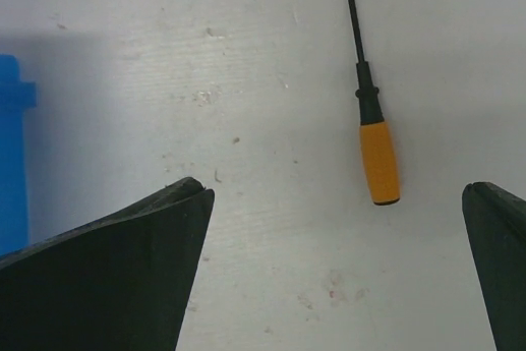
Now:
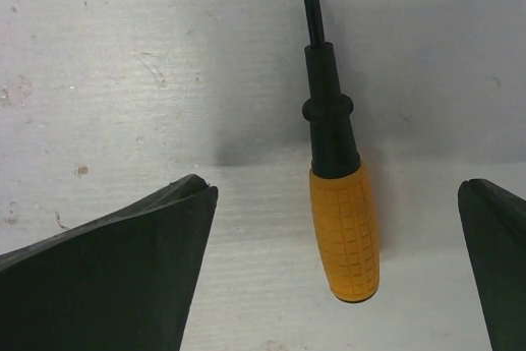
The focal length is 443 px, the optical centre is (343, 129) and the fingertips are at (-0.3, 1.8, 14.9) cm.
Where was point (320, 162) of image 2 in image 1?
[363, 117]
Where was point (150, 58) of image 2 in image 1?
[281, 75]
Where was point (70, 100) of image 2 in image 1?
[239, 98]
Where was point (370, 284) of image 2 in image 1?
[395, 190]
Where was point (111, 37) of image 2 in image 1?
[265, 65]
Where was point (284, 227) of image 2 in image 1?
[345, 173]
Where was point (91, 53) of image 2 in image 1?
[253, 73]
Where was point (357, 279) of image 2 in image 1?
[385, 185]
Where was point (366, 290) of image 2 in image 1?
[392, 194]
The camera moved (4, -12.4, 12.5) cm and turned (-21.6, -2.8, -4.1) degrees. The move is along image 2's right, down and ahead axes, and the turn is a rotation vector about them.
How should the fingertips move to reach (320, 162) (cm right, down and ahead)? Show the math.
In image 1: (363, 117)
Lens distortion: small
Corrected for the turn = (363, 117) rotated by (21.6, 2.8, 4.1) degrees = (395, -58)
Shift in y = -58 - 162 = -220 px
Pixels from centre = -58 - 129 = -187 px
Depth = (focal length · move down - pixels from centre · move ahead) / shift = (443 · (-12.4) - (-187) · 12.5) / (-220) = (-5493.2 - (-2337.5)) / (-220) = -3155.7 / (-220) = 14.3 cm
Right of the camera = (x - centre x) · depth / focal length = (320 - 343) · 14.3 / 443 = -0.7 cm
Down from the camera = (y - centre y) · depth / focal length = (162 - 129) · 14.3 / 443 = 1.1 cm
From the fingertips = (right, down, depth) - fingertips = (-0.7, 1.1, 14.3) - (-0.3, 1.8, 14.9) = (-0.4, -0.7, -0.6) cm
If I closed now, would that point be between the fingertips? yes
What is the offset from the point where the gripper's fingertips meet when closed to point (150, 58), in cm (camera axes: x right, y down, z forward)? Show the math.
In image 1: (281, 75)
Lens distortion: small
Corrected for the turn = (281, 75) rotated by (21.6, 2.8, 4.1) degrees = (308, -115)
Shift in y = -115 - 58 = -173 px
Pixels from centre = -115 - 129 = -244 px
Depth = (focal length · move down - pixels from centre · move ahead) / shift = (443 · (-12.4) - (-244) · 12.5) / (-173) = (-5493.2 - (-3050)) / (-173) = -2443.2 / (-173) = 14.1 cm
Right of the camera = (x - centre x) · depth / focal length = (150 - 343) · 14.1 / 443 = -6.1 cm
Down from the camera = (y - centre y) · depth / focal length = (58 - 129) · 14.1 / 443 = -2.3 cm
From the fingertips = (right, down, depth) - fingertips = (-6.1, -2.3, 14.1) - (-0.3, 1.8, 14.9) = (-5.8, -4.1, -0.8) cm
If I closed now, would that point be between the fingertips? no
